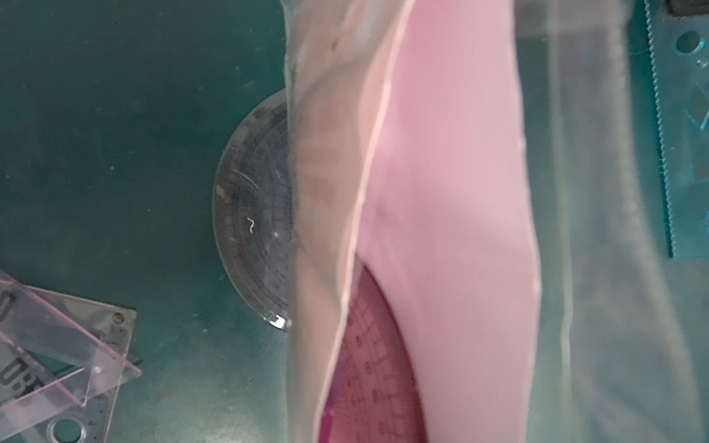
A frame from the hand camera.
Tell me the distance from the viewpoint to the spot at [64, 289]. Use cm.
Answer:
14.4 centimeters from the camera.
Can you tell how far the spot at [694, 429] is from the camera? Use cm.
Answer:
It's roughly 21.7 centimeters from the lens.
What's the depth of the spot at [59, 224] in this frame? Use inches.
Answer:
It's roughly 5.7 inches from the lens.
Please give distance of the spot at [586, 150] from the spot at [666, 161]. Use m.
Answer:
My estimate is 0.041 meters.
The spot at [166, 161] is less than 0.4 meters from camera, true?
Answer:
yes
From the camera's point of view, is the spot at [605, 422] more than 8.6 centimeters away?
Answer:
yes
